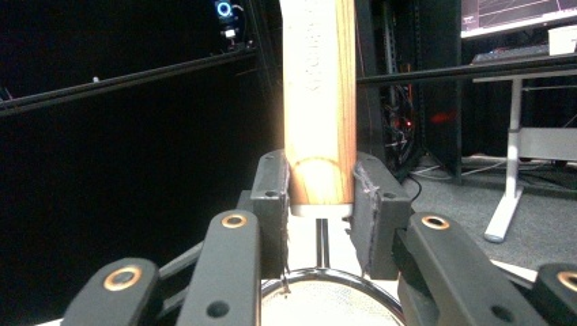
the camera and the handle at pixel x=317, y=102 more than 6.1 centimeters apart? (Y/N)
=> Y
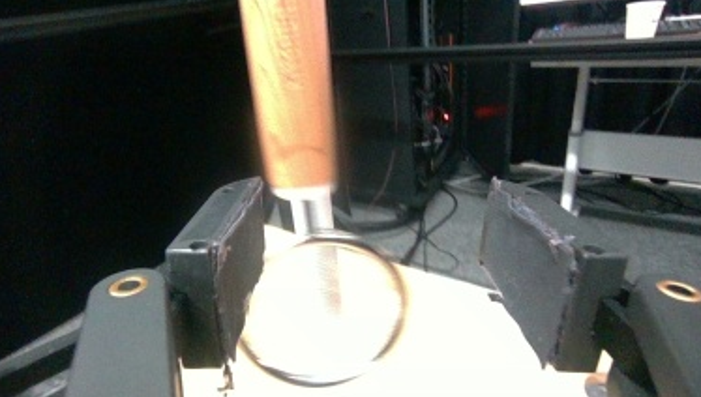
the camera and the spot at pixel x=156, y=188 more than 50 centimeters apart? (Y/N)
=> Y
